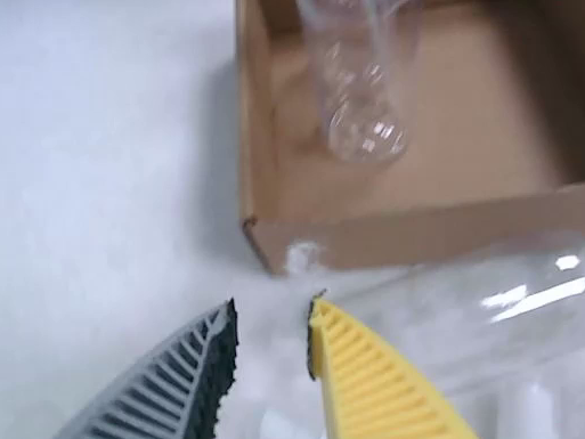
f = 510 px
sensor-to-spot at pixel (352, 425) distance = 96 millimeters
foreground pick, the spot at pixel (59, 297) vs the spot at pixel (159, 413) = The spot at pixel (159, 413)
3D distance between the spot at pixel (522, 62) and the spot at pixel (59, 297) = 255 millimeters
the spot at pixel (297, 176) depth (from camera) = 255 millimeters
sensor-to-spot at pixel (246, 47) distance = 238 millimeters
